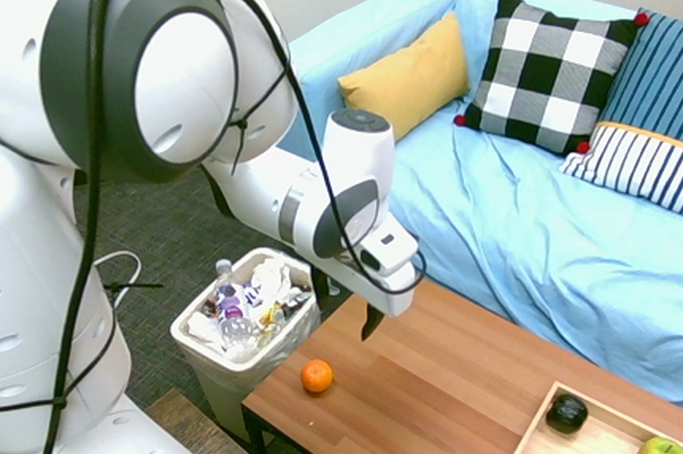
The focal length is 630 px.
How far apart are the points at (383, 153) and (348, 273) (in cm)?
20.2
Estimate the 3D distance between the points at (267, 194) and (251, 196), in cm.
2.1
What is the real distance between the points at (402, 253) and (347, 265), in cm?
9.6
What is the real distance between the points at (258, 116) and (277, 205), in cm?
22.7
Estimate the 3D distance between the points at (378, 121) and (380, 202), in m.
0.099
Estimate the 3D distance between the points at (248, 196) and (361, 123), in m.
0.153
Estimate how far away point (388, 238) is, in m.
0.806
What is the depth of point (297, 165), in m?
0.712
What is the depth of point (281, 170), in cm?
70.6
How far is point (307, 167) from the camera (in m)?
0.712
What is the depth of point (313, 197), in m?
0.681
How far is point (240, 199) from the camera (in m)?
0.719
